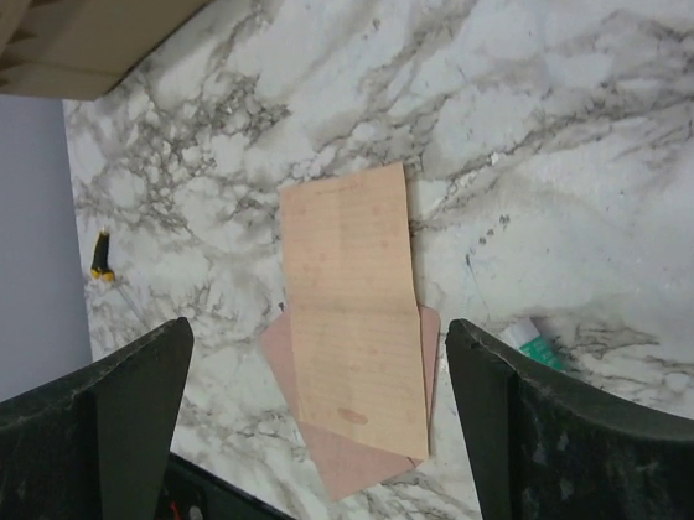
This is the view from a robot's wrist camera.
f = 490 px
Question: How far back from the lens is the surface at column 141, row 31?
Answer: 495 mm.

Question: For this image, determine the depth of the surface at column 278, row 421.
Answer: 466 mm.

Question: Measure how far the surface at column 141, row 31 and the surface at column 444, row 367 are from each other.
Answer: 447 mm.

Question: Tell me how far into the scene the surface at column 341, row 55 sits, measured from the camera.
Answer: 366 mm.

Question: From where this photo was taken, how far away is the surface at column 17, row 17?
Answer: 392 mm.

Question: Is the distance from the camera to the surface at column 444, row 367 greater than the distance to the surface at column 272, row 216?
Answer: No.

